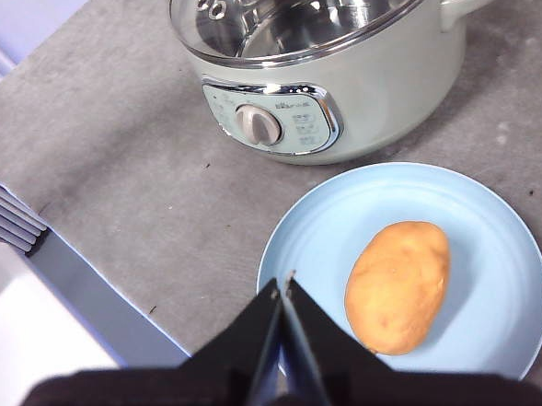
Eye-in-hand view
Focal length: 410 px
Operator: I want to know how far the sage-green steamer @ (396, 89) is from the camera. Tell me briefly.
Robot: Maybe 31.3 centimeters.
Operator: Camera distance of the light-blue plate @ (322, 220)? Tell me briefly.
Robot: Its depth is about 35.7 centimeters.
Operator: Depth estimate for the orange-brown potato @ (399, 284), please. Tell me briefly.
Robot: Its depth is about 25.6 centimeters.
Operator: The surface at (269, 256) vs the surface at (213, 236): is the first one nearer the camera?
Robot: Yep
